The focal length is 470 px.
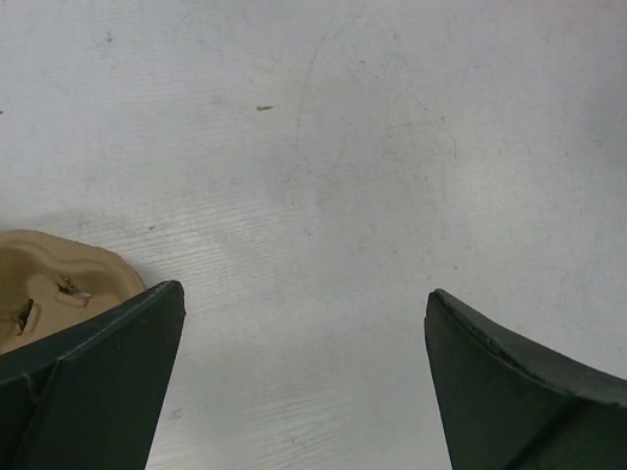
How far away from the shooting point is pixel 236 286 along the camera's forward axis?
34.1 cm

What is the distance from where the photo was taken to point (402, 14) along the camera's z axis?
39.6cm

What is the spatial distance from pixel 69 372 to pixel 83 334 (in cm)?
1.7

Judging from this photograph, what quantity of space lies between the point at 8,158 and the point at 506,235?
1.241 ft

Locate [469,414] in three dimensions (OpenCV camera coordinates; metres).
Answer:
(0.035, 0.040, 0.103)

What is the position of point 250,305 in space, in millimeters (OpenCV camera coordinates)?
(-45, 51, 340)

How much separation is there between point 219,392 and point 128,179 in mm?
165

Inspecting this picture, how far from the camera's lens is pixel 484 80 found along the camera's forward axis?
0.401m

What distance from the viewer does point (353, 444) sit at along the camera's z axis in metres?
0.338

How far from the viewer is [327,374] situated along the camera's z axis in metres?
0.342

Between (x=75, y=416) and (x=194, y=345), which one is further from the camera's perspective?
(x=194, y=345)

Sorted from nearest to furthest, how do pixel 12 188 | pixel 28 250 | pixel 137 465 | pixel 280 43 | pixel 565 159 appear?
1. pixel 137 465
2. pixel 28 250
3. pixel 12 188
4. pixel 280 43
5. pixel 565 159

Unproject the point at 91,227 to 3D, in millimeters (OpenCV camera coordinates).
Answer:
(-156, -5, 330)

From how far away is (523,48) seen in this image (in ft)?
1.353

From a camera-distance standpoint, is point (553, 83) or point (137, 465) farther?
point (553, 83)

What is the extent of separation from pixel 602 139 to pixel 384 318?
258 mm

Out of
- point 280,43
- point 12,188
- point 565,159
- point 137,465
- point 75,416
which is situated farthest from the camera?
point 565,159

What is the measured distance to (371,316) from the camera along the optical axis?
35.4 centimetres

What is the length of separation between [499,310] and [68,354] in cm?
34.7

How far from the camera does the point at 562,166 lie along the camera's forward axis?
1.319ft

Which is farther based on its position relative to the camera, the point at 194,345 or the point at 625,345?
the point at 625,345

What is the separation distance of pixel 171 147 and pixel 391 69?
0.187 meters

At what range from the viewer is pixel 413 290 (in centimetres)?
36.3
